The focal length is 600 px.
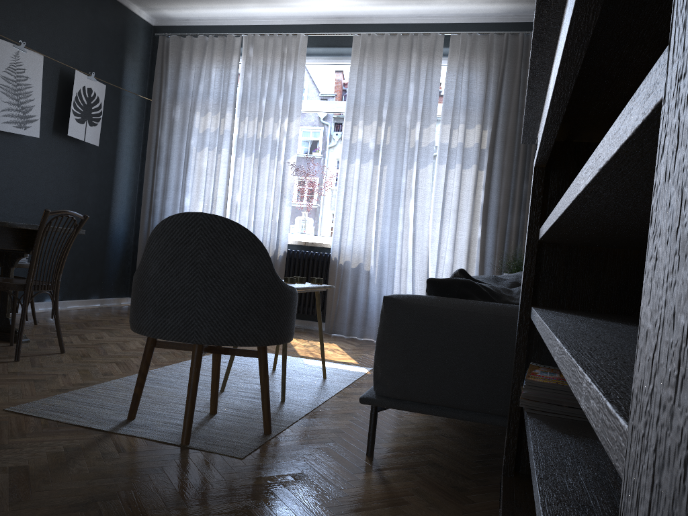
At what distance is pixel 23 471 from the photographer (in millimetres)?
1710

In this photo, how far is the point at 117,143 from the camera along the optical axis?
590 centimetres

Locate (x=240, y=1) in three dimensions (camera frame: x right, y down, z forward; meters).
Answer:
(-0.97, -2.48, 5.56)

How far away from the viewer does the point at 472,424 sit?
2.75m

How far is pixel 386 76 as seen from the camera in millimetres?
5405

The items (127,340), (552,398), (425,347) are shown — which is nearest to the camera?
(552,398)

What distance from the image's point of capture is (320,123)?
5.98 meters

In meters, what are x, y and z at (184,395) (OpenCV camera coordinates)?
(-0.74, 0.59, 2.74)

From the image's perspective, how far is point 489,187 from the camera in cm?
511

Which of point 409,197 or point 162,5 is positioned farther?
point 162,5

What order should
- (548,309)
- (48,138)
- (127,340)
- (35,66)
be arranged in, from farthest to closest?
(48,138)
(35,66)
(127,340)
(548,309)

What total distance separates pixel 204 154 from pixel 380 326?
430 centimetres

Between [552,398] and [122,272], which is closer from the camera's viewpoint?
[552,398]

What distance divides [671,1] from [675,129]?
0.88 m

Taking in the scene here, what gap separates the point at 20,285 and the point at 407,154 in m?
3.34

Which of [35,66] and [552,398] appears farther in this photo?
[35,66]

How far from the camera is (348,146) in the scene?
216 inches

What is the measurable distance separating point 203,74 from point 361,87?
1.65m

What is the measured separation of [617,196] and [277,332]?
63.3 inches

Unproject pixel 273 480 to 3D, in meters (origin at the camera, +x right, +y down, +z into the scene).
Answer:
(-0.22, 0.66, 1.83)

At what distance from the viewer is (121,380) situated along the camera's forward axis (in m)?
2.91

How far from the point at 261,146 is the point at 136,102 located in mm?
1509

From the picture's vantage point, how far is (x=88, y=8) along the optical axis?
5.33 metres
